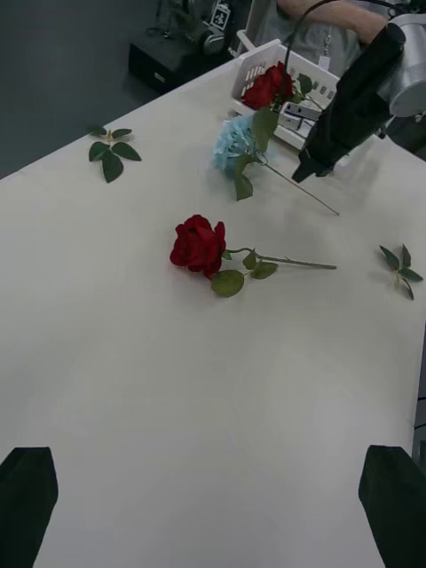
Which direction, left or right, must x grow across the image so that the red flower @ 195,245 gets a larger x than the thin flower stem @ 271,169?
Left.
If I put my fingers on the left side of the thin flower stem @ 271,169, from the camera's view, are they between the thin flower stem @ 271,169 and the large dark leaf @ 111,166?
Yes.
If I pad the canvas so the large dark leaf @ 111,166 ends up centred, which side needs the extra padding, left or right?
Left.
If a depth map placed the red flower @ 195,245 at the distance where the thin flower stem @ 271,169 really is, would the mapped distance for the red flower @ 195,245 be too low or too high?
Too high.
